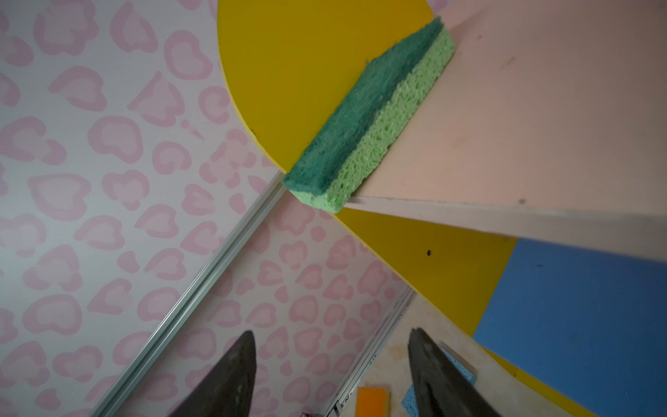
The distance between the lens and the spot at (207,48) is 40.2 centimeters.
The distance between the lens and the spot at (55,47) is 33.9 centimeters.
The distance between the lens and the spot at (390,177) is 10.9 centimeters.
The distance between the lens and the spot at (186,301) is 41.9 centimeters.
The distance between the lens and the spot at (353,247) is 56.9 centimeters.
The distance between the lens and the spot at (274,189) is 44.3 centimeters.
